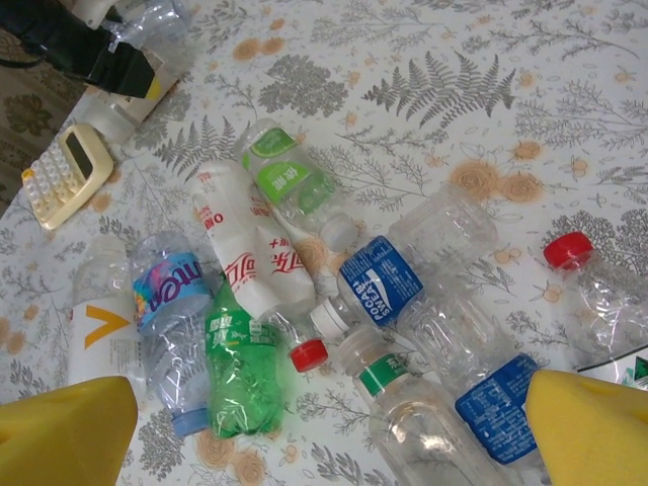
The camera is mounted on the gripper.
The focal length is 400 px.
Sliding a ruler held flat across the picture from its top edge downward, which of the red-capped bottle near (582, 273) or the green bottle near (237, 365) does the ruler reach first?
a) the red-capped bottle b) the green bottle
a
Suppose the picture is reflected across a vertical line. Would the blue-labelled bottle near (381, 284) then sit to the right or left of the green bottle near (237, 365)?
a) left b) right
a
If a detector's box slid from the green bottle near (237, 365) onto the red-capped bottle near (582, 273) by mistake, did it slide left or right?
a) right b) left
a
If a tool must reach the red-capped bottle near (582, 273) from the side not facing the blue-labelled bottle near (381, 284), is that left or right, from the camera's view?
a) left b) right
b
